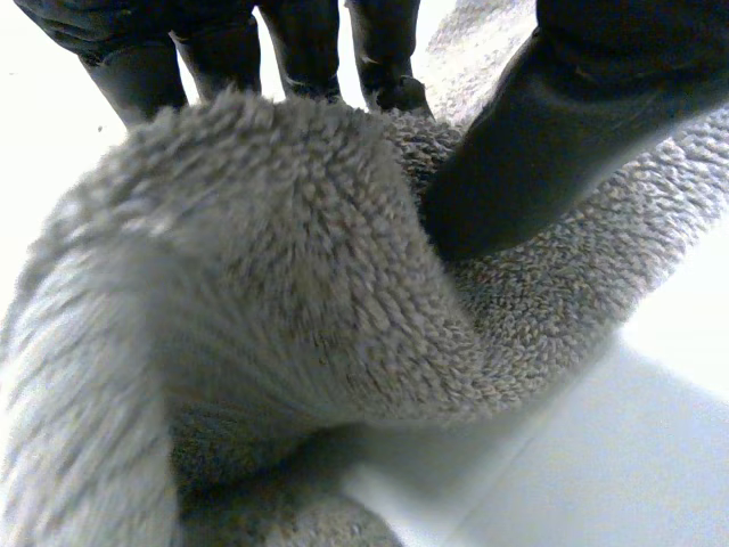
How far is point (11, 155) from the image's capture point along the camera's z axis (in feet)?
1.534

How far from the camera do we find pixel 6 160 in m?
0.467

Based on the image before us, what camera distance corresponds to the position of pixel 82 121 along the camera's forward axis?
1.599ft

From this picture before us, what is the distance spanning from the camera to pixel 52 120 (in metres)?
0.475

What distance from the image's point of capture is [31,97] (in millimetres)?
460

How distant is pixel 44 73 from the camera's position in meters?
0.460
